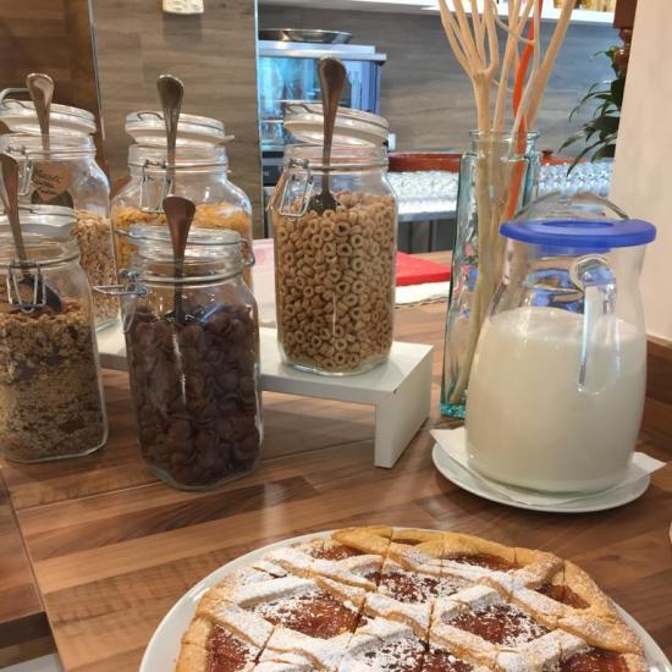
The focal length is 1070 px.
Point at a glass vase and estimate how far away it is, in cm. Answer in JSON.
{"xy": [480, 247], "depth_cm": 100.0}
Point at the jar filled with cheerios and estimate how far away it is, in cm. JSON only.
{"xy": [335, 259], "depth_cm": 94.6}
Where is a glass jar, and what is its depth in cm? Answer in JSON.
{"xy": [562, 353], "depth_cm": 85.3}
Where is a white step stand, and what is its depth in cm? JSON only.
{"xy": [364, 389], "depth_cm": 96.2}
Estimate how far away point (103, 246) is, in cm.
110.2
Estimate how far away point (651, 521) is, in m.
0.885
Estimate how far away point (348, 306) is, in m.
0.964
